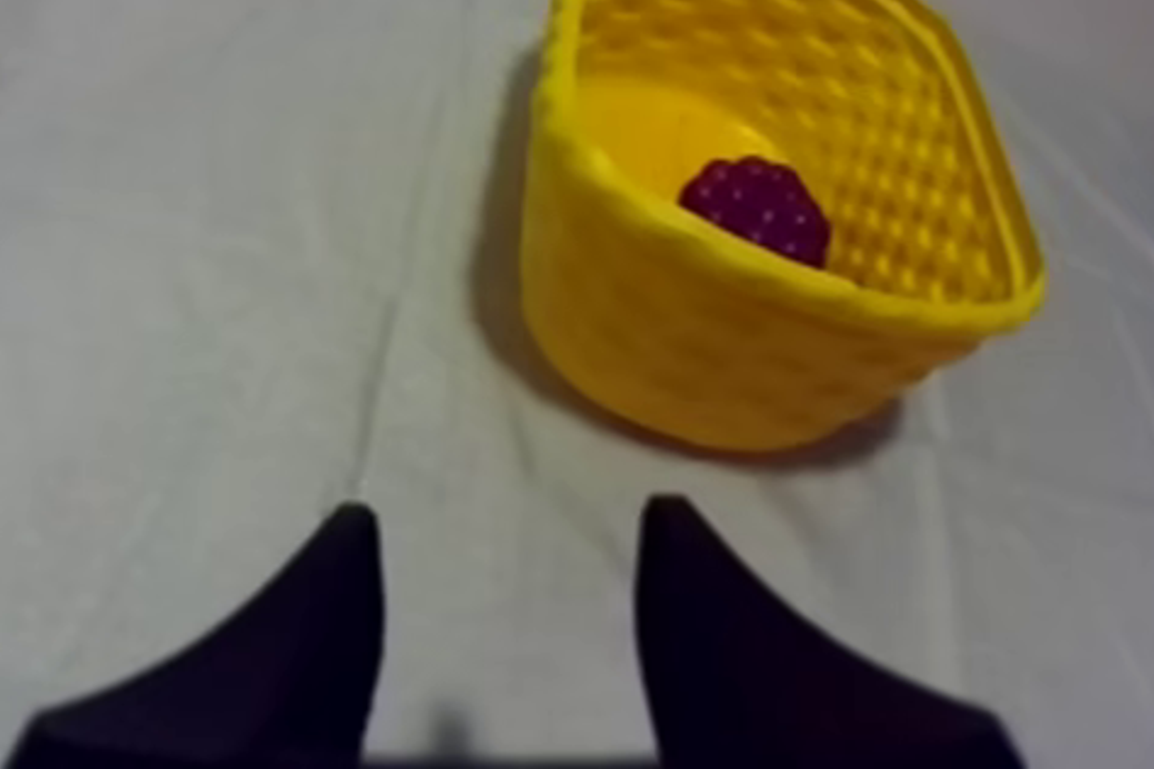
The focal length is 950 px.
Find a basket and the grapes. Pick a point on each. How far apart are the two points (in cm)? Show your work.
Basket: at (678, 341), depth ≈ 28.2 cm
Grapes: at (760, 208), depth ≈ 35.0 cm
Offset in the image plane ≈ 6.3 cm
Depth offset = 35.0 - 28.2 = 6.8 cm
Distance = √(offset in the image plane² + depth offset²) = √(6.3² + 6.8²) = 9.3 cm
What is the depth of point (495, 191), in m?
0.380
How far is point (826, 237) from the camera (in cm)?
36.2
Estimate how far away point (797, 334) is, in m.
0.264
